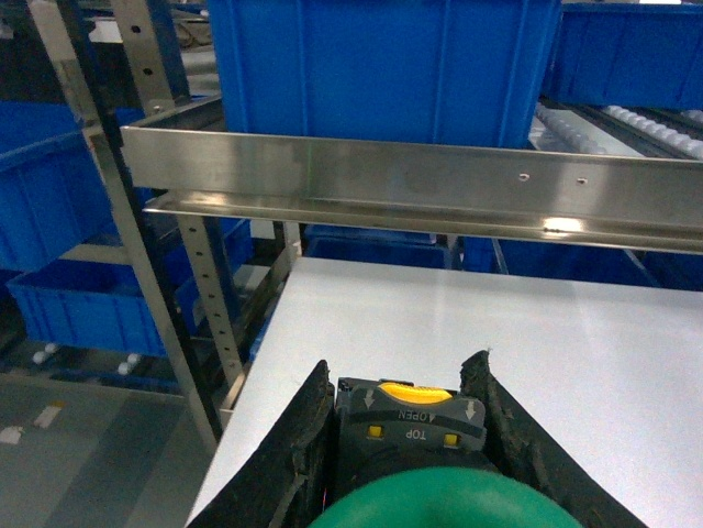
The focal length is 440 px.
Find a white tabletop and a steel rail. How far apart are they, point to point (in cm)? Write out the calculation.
White tabletop: at (461, 319), depth ≈ 51.2 cm
Steel rail: at (417, 182), depth ≈ 48.8 cm
Gap in the image plane ≈ 16.4 cm
Depth gap = 51.2 - 48.8 = 2.4 cm
Total distance = √(gap in the image plane² + depth gap²) = √(16.4² + 2.4²) = 16.6 cm
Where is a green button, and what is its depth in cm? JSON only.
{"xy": [423, 498], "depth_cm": 5.9}
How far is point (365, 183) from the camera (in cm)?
49.1
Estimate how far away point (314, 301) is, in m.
0.54
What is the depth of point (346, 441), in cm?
7.9
